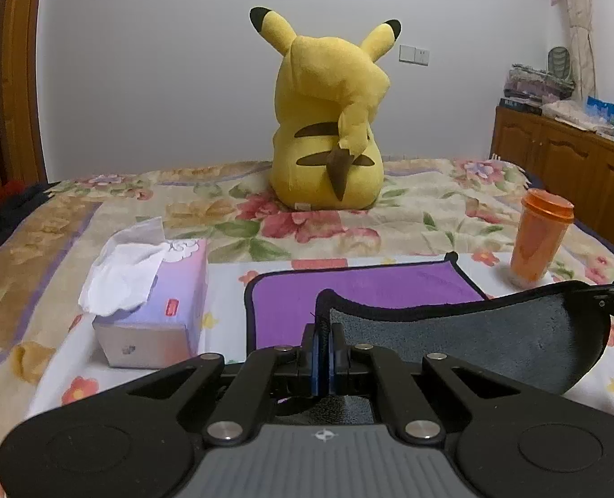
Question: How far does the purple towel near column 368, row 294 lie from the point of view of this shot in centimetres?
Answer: 38.3 cm

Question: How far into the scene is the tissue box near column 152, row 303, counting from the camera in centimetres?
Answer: 26.6 cm

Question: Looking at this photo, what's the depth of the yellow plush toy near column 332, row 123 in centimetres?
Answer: 59.8 cm

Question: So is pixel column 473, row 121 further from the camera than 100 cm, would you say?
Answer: yes

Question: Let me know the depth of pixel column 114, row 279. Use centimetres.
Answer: 27.0 cm

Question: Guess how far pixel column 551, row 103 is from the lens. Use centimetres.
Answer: 123.3 cm

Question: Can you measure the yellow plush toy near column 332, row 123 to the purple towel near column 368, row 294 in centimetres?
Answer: 36.1 cm

